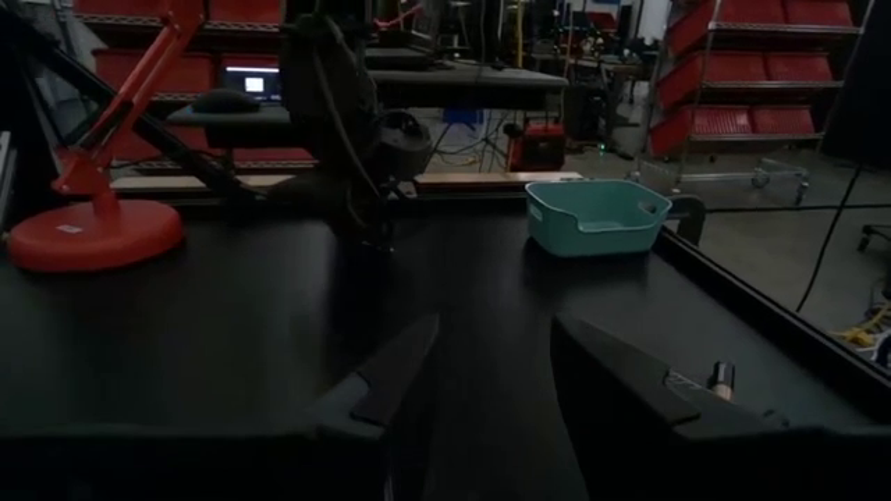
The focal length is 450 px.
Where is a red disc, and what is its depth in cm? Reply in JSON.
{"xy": [66, 241], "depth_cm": 42.2}
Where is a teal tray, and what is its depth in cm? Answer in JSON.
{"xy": [595, 217], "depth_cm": 59.0}
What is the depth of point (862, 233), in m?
2.769
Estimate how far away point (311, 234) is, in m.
0.528
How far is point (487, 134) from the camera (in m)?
3.400
